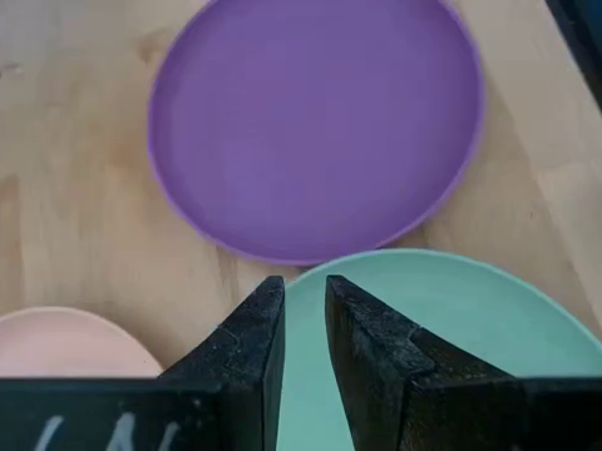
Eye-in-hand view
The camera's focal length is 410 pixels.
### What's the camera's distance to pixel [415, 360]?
0.064 metres.

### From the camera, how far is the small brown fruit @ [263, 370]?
Not found.

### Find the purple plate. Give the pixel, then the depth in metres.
[316, 119], 0.255 metres

